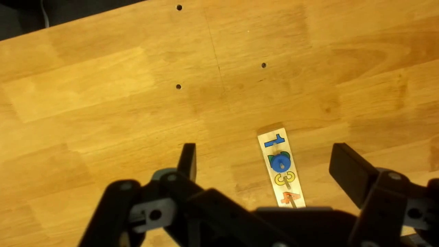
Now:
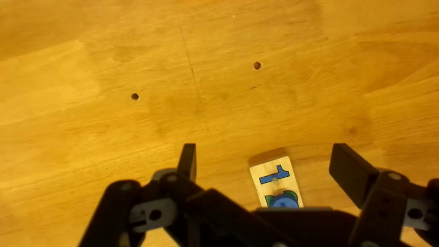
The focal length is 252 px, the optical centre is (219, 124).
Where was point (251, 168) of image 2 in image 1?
[258, 136]
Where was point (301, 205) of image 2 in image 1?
[292, 162]
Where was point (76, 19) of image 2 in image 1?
[139, 32]
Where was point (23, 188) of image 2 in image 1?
[96, 152]
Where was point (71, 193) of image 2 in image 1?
[131, 156]
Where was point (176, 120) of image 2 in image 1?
[206, 103]
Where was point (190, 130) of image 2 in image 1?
[216, 110]
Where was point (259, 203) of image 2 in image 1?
[264, 161]
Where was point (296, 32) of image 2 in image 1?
[291, 43]
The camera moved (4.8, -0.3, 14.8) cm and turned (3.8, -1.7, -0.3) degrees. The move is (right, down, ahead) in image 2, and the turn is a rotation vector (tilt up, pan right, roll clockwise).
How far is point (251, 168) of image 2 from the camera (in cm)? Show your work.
In image 1: (258, 136)
Lens distortion: small
With the camera's turn undone = (258, 136) rotated by (-3.8, 1.7, 0.3) degrees = (266, 153)
Shift in x = 266 − 251 = 15 px
Pixels from centre = 266 − 219 = 47 px
Depth = (focal length × move right − pixels from centre × move ahead) / shift = (252 × 4.8 − 47 × 14.8) / 15 = (1209.6 − 695.6) / 15 = 514 / 15 = 34.3 cm
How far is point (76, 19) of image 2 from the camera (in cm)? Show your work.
In image 1: (139, 32)
Lens distortion: small
With the camera's turn undone = (139, 32) rotated by (-3.8, 1.7, 0.3) degrees = (149, 51)
Shift in x = 149 − 76 = 73 px
Pixels from centre = 149 − 219 = -70 px
Depth = (focal length × move right − pixels from centre × move ahead) / shift = (252 × 4.8 − (-70) × 14.8) / 73 = (1209.6 − (-1036)) / 73 = 2245.6 / 73 = 30.8 cm
